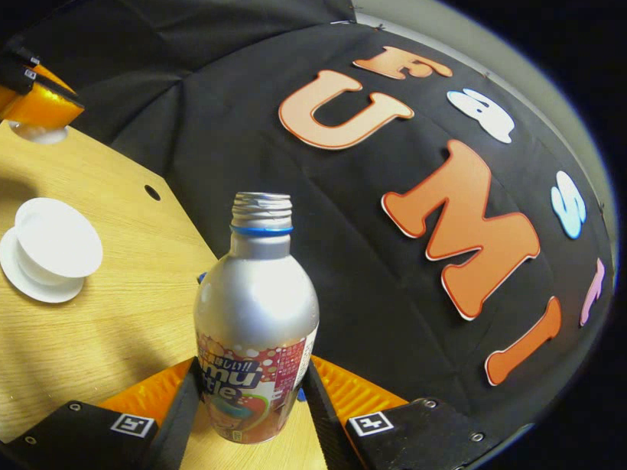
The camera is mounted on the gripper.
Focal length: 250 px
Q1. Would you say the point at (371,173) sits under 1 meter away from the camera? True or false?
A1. True

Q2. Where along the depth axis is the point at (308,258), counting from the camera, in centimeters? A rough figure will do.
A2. Close to 53 centimeters.

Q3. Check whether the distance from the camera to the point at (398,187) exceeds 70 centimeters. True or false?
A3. False

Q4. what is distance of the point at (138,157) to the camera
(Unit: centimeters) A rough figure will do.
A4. I'd estimate 57 centimeters.

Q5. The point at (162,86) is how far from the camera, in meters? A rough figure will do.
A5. Maybe 0.52 meters.

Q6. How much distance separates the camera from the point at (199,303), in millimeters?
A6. The camera is 93 millimeters from the point at (199,303).

